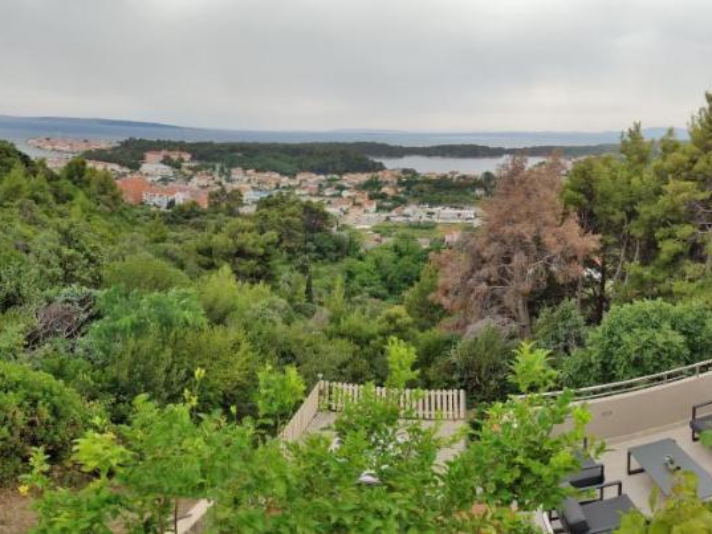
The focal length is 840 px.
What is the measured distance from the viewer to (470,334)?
2051cm

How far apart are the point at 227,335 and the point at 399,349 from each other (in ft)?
36.2

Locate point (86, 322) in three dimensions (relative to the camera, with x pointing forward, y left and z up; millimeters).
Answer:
(19968, 5751, -1228)

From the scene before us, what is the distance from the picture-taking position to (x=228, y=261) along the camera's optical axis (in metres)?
36.9

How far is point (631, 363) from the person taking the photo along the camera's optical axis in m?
14.0

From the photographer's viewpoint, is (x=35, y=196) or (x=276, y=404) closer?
(x=276, y=404)

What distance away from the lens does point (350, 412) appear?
613 centimetres

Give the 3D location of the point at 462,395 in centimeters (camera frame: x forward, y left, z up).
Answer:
(1505, -192, -231)

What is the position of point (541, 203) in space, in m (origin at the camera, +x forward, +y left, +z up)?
(22.59, -5.08, 1.74)

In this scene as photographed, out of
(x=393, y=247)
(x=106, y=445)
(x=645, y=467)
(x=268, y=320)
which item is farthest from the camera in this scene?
(x=393, y=247)

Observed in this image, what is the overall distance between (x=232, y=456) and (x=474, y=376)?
1272cm

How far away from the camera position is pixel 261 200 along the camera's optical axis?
46474 mm

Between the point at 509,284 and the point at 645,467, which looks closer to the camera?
the point at 645,467

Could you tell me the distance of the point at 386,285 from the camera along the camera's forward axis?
1455 inches

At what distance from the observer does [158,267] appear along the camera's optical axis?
999 inches

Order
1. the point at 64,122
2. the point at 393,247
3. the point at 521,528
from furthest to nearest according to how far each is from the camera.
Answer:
the point at 64,122
the point at 393,247
the point at 521,528

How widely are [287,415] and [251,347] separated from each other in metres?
3.22

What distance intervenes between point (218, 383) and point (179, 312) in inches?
105

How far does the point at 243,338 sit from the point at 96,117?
4286 cm

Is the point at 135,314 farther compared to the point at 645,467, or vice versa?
the point at 135,314

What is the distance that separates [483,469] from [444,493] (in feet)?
0.95

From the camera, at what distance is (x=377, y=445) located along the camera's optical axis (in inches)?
238

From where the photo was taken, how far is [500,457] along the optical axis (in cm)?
538
